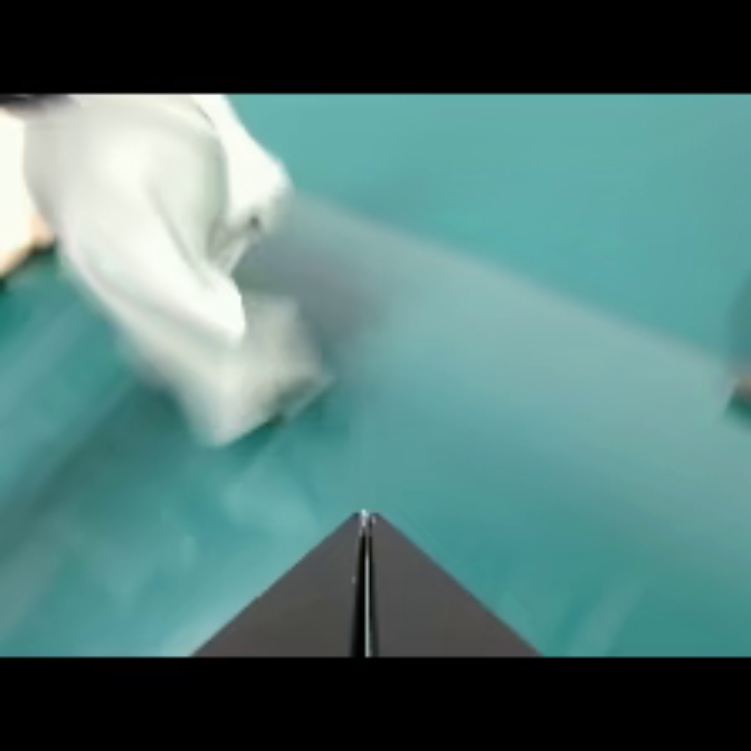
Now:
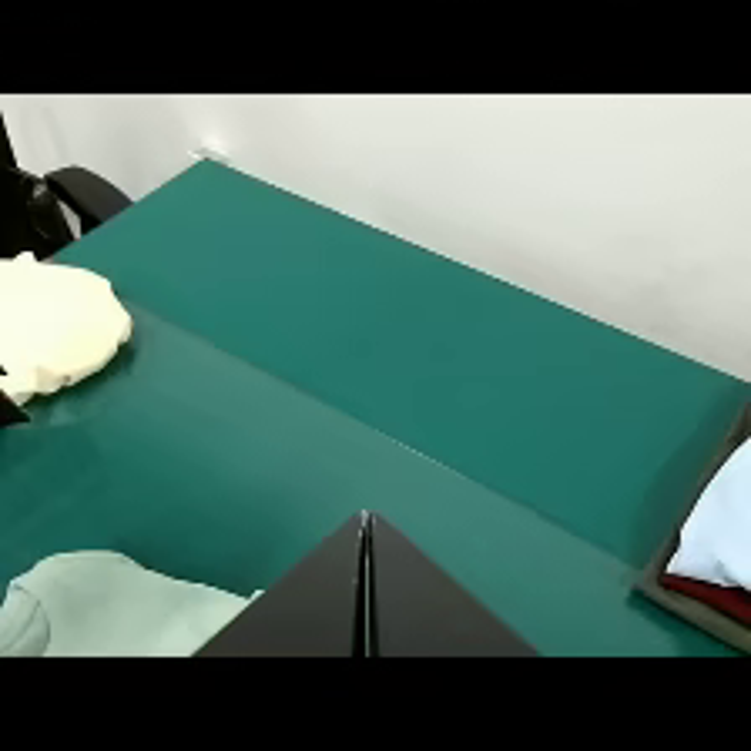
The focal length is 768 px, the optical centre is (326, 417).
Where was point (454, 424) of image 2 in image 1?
[497, 233]
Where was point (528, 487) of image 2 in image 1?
[589, 296]
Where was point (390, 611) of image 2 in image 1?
on the gripper
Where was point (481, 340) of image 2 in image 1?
[525, 129]
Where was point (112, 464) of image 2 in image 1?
[114, 326]
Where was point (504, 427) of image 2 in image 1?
[558, 229]
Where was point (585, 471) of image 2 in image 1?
[659, 268]
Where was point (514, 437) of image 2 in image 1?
[570, 239]
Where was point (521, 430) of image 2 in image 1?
[578, 230]
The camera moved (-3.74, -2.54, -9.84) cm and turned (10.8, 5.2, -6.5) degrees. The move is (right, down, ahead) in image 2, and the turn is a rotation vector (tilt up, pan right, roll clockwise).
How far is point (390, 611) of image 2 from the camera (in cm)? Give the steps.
In image 1: it moves with the camera, so can't triangulate
Depth by eye ~ 12.2 cm
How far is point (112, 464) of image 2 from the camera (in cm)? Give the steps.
In image 1: (114, 326)
Lens distortion: small
Without the rotation = (114, 326) rotated by (-10.8, -5.2, 6.5) degrees = (43, 443)
Shift in x = 43 - 112 = -69 px
Pixels from centre = 43 - 326 = -283 px
Depth = (focal length * move right - pixels from centre * move ahead) / shift = (768 * (-3.74) - (-283) * (-9.84)) / (-69) = (-2872.32 - 2784.72) / (-69) = -5657.04 / (-69) = 82.0 cm
